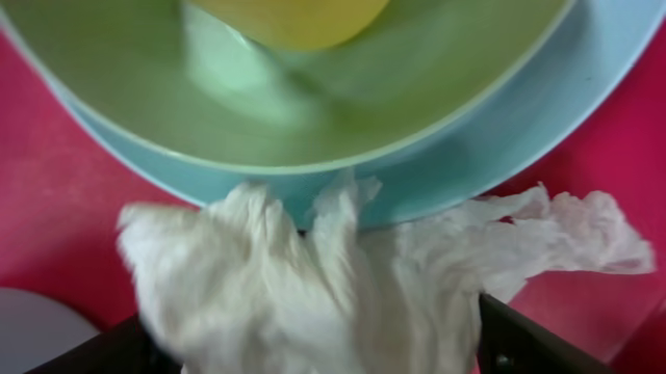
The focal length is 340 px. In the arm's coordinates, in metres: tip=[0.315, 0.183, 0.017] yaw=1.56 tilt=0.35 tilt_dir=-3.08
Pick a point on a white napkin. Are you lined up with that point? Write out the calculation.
White napkin: pixel (336, 301)
Where the gripper would land: (329, 309)
Offset right in the picture ≈ 0.003 m
Offset up in the picture ≈ 0.014 m
Picture right, in the arm's axes = (cos(yaw), sin(yaw)) = (cos(1.56), sin(1.56)) = (0.011, 1.000)
Picture up, in the arm's axes = (-sin(yaw), cos(yaw)) = (-1.000, 0.011)
Move = offset right × picture right + offset up × picture up = 0.003 × (0.011, 1.000) + 0.014 × (-1.000, 0.011) = (-0.014, 0.003) m
Target = tip + move = (0.315, 0.183) + (-0.014, 0.003) = (0.301, 0.186) m
Distance to move = √((-0.014)² + 0.003²) = 0.014 m
Lined up (within 0.02 m)? 0.014 < 0.02, so yes
